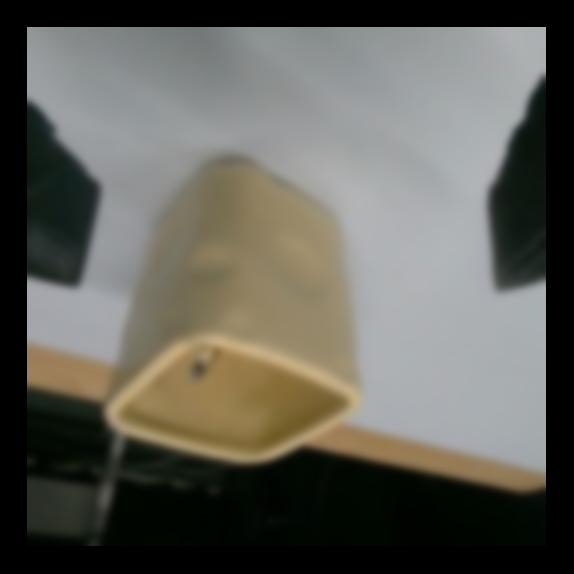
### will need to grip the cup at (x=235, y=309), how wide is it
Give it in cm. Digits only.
9.7

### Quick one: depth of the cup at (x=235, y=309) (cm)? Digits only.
15.9

